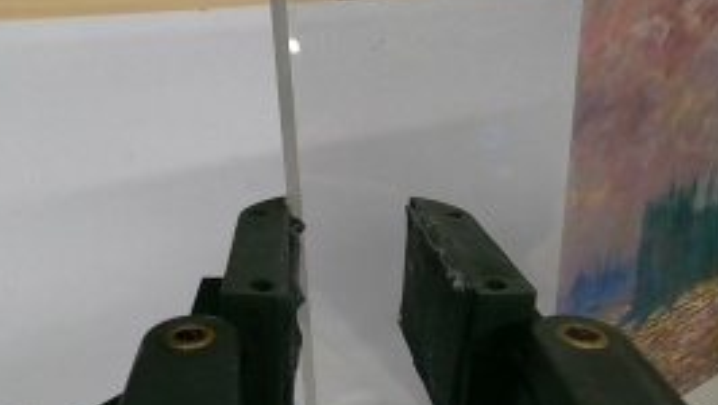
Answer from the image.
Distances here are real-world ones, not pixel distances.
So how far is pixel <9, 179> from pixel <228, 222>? About 10.5 centimetres, straight-line.
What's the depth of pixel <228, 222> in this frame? I'd say 29.3 centimetres.
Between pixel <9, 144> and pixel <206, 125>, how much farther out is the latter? 5.0 centimetres behind.
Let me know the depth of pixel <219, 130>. 32.9 centimetres or so.
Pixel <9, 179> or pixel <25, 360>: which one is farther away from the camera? Pixel <9, 179> is deeper.
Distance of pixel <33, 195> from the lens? 26.6 centimetres or so.
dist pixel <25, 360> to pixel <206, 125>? They're about 15.8 centimetres apart.
